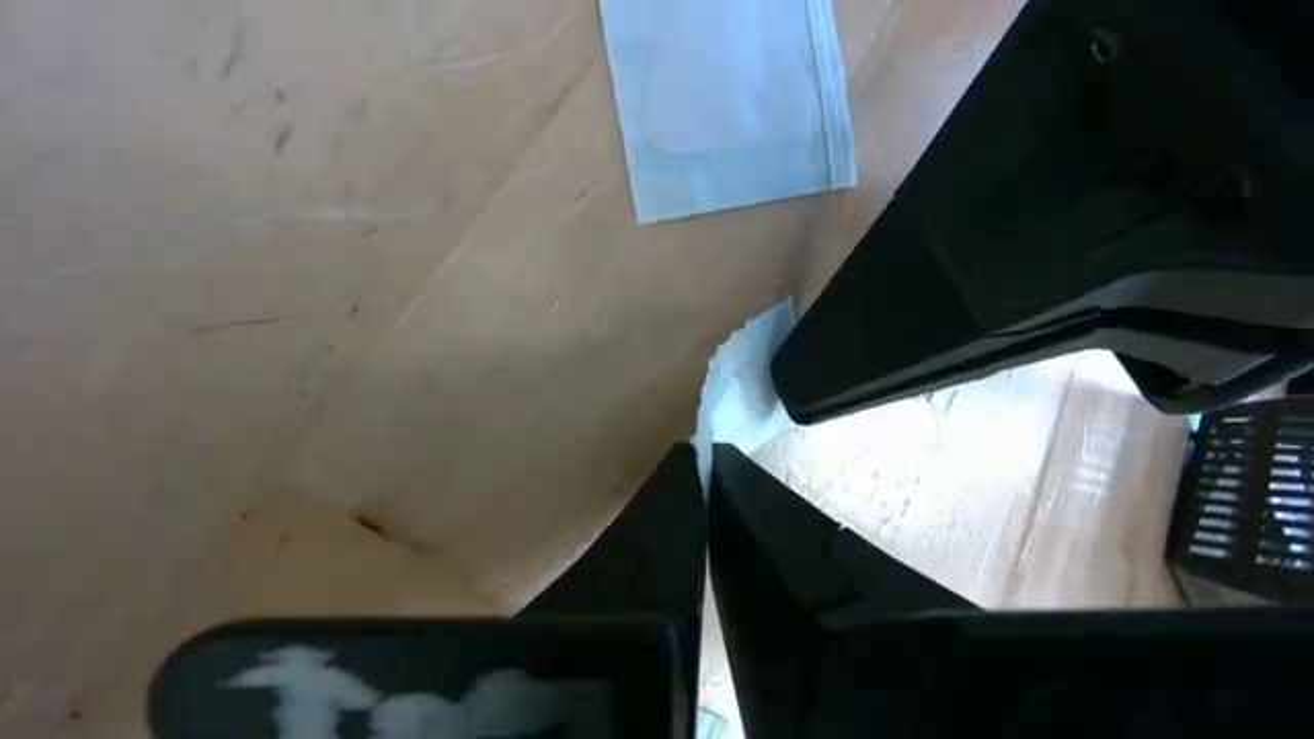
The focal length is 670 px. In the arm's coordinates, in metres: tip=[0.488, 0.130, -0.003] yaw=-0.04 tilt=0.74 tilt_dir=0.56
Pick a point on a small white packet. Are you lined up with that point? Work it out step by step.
Small white packet: pixel (727, 64)
Spot straight below the gripper: (688, 475)
Gap right in the picture ≈ 0.005 m
Gap up in the picture ≈ 0.072 m
Picture right, in the arm's axes = (cos(yaw), sin(yaw)) = (cos(-0.04), sin(-0.04)) = (0.999, -0.040)
Picture up, in the arm's axes = (-sin(yaw), cos(yaw)) = (0.040, 0.999)
Move = gap right × picture right + gap up × picture up = 0.005 × (0.999, -0.040) + 0.072 × (0.040, 0.999) = (0.008, 0.072) m
Goal = tip + move = (0.488, 0.130) + (0.008, 0.072) = (0.496, 0.202) m
Distance to move = √(0.008² + 0.072²) = 0.072 m
Lined up (within 0.02 m)? 0.072 ≥ 0.02, so no
